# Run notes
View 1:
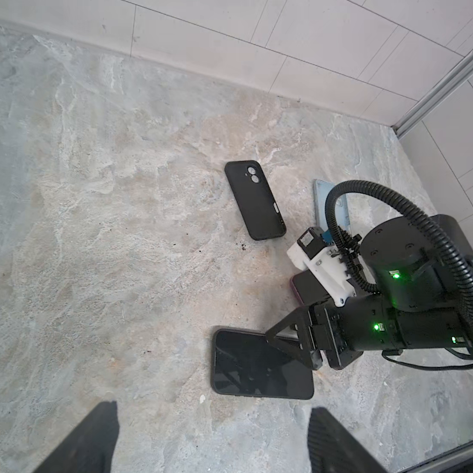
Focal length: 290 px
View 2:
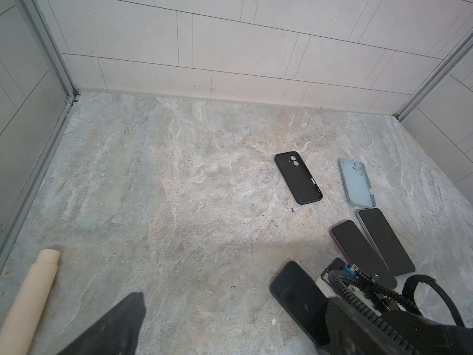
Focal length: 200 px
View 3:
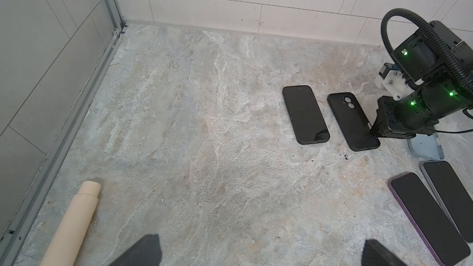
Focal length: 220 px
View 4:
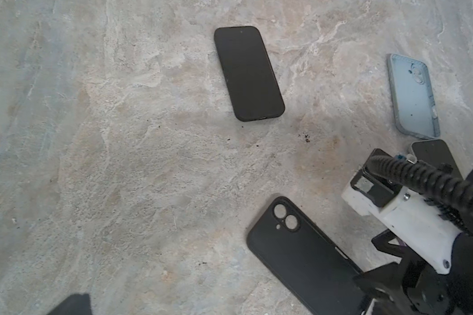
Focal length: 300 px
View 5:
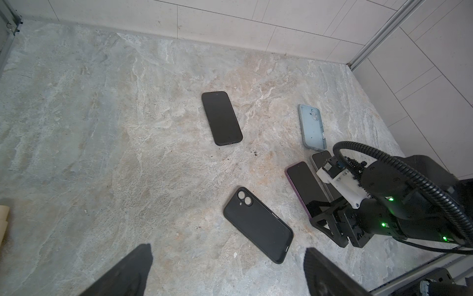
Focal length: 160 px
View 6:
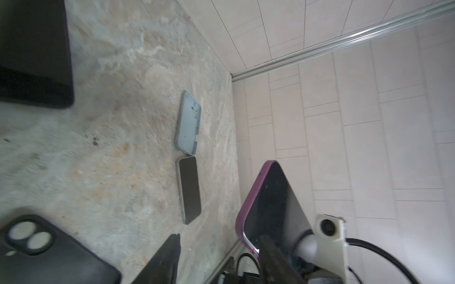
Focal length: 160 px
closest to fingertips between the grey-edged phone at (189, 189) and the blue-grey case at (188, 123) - The grey-edged phone.
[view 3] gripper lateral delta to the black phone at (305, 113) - 10.4 cm right.
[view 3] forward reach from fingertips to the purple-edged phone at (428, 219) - 21.4 cm.
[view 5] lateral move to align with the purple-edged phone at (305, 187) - 19.3 cm right.
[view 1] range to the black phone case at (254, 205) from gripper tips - 43.4 cm.
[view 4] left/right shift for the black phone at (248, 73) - 2.9 cm right.
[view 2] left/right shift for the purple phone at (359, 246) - 27.2 cm right.
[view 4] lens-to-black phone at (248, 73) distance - 43.6 cm.
